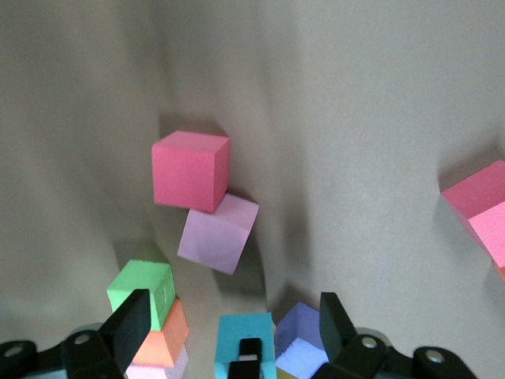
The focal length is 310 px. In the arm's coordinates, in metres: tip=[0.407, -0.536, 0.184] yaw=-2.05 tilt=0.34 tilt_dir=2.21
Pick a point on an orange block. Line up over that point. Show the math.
Orange block: at (162, 347)
Where the gripper would land: (271, 182)
Gap right in the picture ~ -0.135 m
Gap up in the picture ~ -0.207 m
Picture right, in the arm's axes = (cos(yaw), sin(yaw)) = (cos(-2.05), sin(-2.05)) = (-0.461, -0.887)
Picture up, in the arm's axes = (-sin(yaw), cos(yaw)) = (0.887, -0.461)
Move = gap right * picture right + gap up * picture up = -0.135 * (-0.461, -0.887) + (-0.207) * (0.887, -0.461) = (-0.121, 0.215) m
Goal = tip + move = (0.407, -0.536) + (-0.121, 0.215) = (0.286, -0.321) m
Length of the move = sqrt((-0.121)**2 + 0.215**2) = 0.247 m
Already lined up (within 0.02 m)? 0.247 >= 0.02, so no
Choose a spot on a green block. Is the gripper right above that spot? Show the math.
Green block: at (139, 274)
Where the gripper would land: (271, 182)
Gap right in the picture ~ -0.168 m
Gap up in the picture ~ -0.122 m
Picture right, in the arm's axes = (cos(yaw), sin(yaw)) = (cos(-2.05), sin(-2.05)) = (-0.461, -0.887)
Picture up, in the arm's axes = (-sin(yaw), cos(yaw)) = (0.887, -0.461)
Move = gap right * picture right + gap up * picture up = -0.168 * (-0.461, -0.887) + (-0.122) * (0.887, -0.461) = (-0.031, 0.205) m
Goal = tip + move = (0.407, -0.536) + (-0.031, 0.205) = (0.376, -0.331) m
Length of the move = sqrt((-0.031)**2 + 0.205**2) = 0.207 m
Lined up (within 0.02 m)? 0.207 >= 0.02, so no
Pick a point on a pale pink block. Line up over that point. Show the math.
Pale pink block: at (476, 199)
Where the gripper would land: (271, 182)
Gap right in the picture ~ 0.190 m
Gap up in the picture ~ 0.005 m, ignoring height (the point only appears below the landing spot because of the viewpoint)
Picture right, in the arm's axes = (cos(yaw), sin(yaw)) = (cos(-2.05), sin(-2.05)) = (-0.461, -0.887)
Picture up, in the arm's axes = (-sin(yaw), cos(yaw)) = (0.887, -0.461)
Move = gap right * picture right + gap up * picture up = 0.190 * (-0.461, -0.887) + 0.005 * (0.887, -0.461) = (-0.083, -0.171) m
Goal = tip + move = (0.407, -0.536) + (-0.083, -0.171) = (0.324, -0.707) m
Length of the move = sqrt((-0.083)**2 + (-0.171)**2) = 0.190 m
Already lined up (within 0.02 m)? 0.190 >= 0.02, so no
